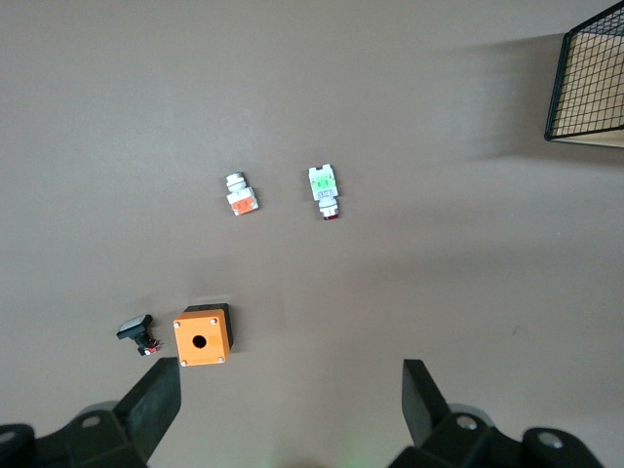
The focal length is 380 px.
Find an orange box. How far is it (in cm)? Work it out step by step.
Location: (202, 327)
Opposite edges: (176, 337), (231, 332)
Size in pixels = sqrt((231 - 176)^2 + (337 - 332)^2) = 55 px
Physical size ≈ 8.5 cm
Distance = focal length * physical size / size in pixels = 380 * 8.5 / 55 = 58.7 cm
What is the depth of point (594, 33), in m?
0.538
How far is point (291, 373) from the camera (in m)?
0.660
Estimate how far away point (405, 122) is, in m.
0.586
